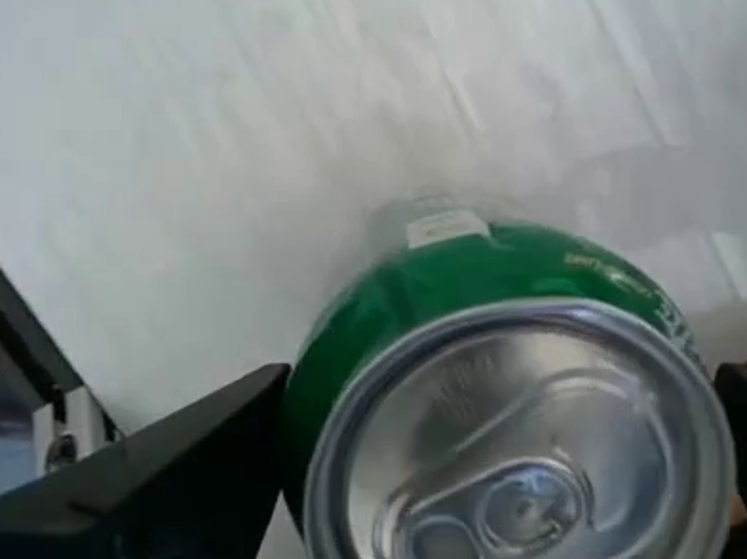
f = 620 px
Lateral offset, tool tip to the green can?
left by 3 mm

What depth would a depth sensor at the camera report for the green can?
around 76 mm

